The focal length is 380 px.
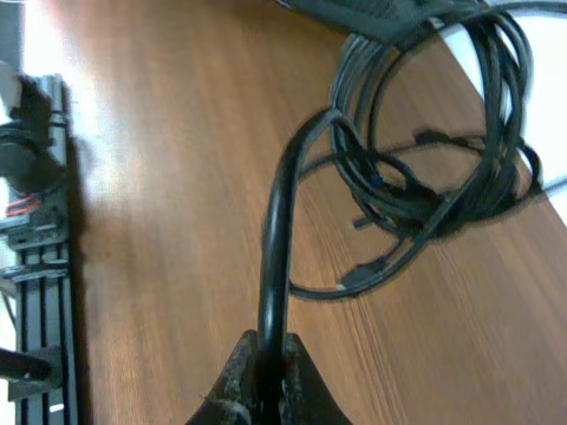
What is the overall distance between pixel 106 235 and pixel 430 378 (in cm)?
46.1

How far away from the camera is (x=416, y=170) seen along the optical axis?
2.106ft

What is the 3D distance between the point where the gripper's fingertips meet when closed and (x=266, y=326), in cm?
1.6

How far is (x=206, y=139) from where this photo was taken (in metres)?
0.60

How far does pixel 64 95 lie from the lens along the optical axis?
602 millimetres

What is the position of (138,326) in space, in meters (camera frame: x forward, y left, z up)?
(0.463, 0.177, -0.139)

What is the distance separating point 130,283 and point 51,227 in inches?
4.71

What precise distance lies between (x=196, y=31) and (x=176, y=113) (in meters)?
0.21

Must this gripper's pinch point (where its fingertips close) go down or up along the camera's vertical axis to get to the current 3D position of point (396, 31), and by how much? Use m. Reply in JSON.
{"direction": "up", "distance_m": 0.130}

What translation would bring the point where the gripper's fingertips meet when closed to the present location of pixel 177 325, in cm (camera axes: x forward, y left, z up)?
(37.6, 12.9, -10.5)

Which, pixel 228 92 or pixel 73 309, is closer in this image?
pixel 73 309

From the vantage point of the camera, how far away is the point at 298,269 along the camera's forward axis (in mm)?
528

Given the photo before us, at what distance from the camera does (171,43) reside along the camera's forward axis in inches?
27.24

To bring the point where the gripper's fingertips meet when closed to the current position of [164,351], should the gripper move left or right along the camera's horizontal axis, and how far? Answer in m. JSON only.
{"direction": "left", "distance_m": 0.140}

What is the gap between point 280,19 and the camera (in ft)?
2.52

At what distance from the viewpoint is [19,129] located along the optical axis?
0.38 meters

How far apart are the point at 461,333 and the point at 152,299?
41.1cm

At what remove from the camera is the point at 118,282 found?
48.3 centimetres

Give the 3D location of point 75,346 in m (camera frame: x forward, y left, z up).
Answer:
(0.432, 0.239, -0.154)

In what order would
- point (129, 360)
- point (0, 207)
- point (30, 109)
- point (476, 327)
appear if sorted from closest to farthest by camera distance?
point (30, 109) < point (129, 360) < point (0, 207) < point (476, 327)

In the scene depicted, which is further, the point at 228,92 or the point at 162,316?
the point at 228,92

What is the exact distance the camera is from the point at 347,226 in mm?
571

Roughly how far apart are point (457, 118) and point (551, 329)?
15.12 inches

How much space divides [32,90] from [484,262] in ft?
2.08

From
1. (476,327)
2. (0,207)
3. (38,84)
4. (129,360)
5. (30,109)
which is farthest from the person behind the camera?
(38,84)

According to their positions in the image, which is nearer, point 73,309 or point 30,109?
point 30,109

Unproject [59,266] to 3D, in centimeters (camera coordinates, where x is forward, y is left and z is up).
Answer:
(45.9, 27.3, -6.5)
